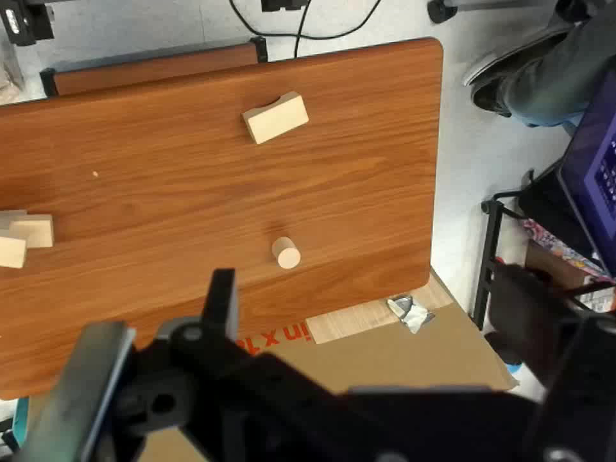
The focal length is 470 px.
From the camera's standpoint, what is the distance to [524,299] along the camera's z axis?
0.14 m

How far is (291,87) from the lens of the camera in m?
0.49

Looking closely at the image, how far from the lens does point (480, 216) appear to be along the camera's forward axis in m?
1.65

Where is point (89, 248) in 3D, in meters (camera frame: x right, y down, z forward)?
(-0.237, 0.019, 0.500)

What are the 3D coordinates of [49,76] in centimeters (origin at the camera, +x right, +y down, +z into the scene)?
(-57.7, -34.4, 102.4)

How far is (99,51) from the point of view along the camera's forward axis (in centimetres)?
104.7

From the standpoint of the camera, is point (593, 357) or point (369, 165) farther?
point (369, 165)

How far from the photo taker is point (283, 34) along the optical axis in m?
1.19

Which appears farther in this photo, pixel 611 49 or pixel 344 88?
pixel 611 49

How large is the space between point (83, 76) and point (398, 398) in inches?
44.72

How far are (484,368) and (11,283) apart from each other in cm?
56.0

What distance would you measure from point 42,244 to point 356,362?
0.39 meters

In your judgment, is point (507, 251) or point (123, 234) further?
point (507, 251)

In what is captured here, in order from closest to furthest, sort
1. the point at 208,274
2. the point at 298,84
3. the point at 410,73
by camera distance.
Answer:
the point at 298,84 → the point at 410,73 → the point at 208,274

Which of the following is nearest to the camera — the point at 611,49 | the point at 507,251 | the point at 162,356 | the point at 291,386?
the point at 291,386

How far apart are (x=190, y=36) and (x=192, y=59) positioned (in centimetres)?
5.3

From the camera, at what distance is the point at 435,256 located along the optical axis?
1.68 metres

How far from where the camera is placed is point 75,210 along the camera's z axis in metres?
0.48

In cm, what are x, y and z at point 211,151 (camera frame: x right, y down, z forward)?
(-10.3, -8.4, 49.6)

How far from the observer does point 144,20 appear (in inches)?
41.32

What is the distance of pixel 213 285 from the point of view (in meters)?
0.14

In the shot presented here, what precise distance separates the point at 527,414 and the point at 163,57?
3.788 ft

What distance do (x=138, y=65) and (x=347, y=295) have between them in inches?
30.28
